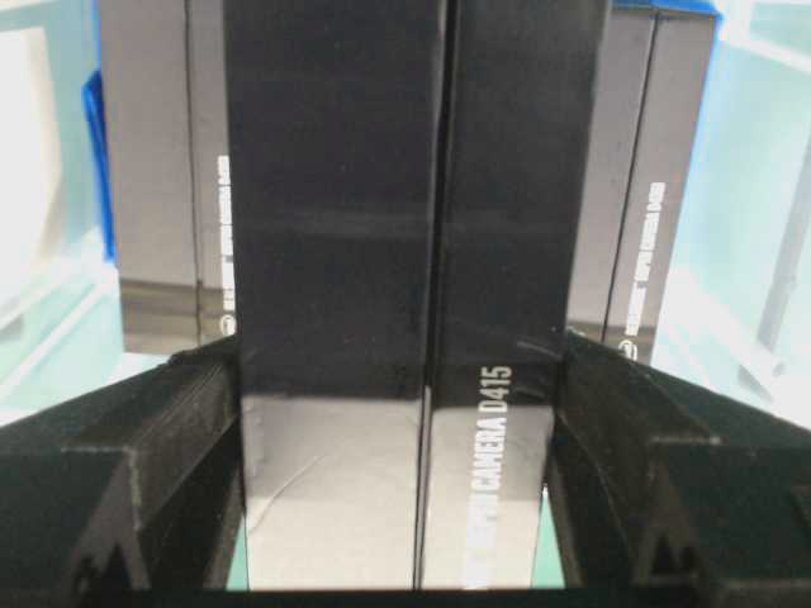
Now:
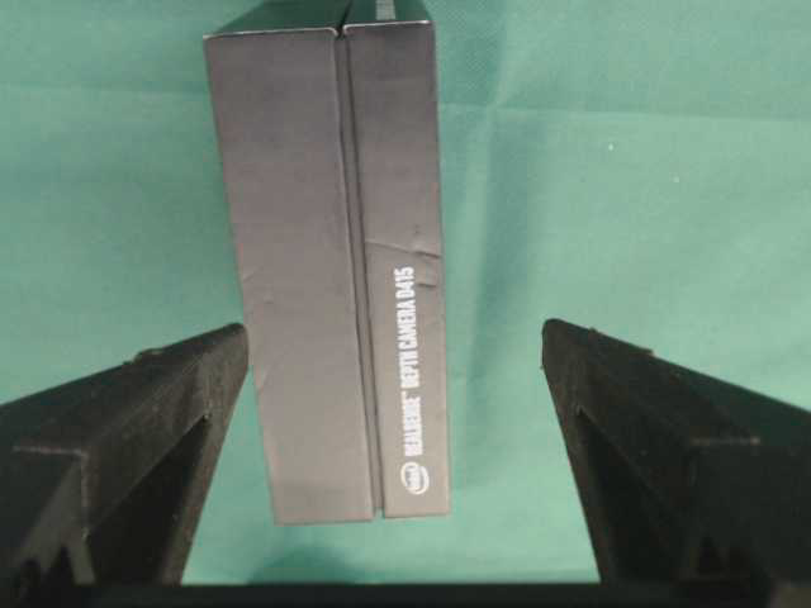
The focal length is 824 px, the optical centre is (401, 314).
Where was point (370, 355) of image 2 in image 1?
out of view
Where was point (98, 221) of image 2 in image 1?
hidden
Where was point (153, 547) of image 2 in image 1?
on the gripper
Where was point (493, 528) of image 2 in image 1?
out of view
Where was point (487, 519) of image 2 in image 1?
out of view
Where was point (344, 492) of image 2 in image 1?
out of view
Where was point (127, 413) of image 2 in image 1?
on the gripper
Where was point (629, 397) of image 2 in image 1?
on the gripper
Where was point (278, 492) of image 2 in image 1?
out of view
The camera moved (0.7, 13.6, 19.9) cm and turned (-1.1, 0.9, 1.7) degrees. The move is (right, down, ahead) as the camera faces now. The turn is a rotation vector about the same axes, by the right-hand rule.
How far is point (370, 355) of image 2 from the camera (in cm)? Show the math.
In image 1: out of view, so can't triangulate
Depth ≈ 22.7 cm
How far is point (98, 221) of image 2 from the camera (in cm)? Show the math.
In image 1: hidden, so can't triangulate
Depth ≈ 30.1 cm
